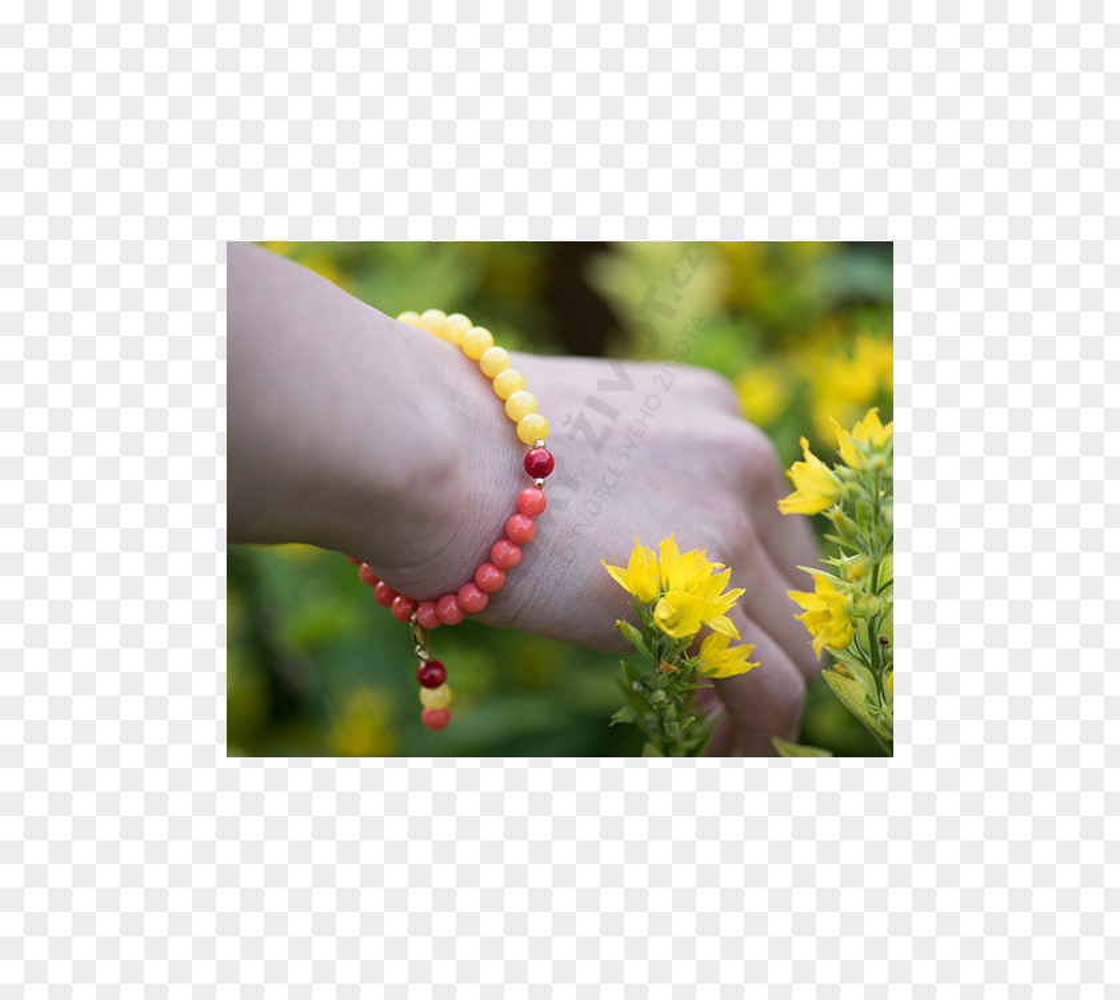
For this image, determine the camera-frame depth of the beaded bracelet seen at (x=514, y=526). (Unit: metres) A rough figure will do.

0.30 m

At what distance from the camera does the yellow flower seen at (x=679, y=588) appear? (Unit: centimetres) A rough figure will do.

29 cm

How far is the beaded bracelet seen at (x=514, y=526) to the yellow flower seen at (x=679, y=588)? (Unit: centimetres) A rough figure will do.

4 cm

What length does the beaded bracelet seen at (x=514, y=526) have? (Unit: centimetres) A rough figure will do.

9 cm

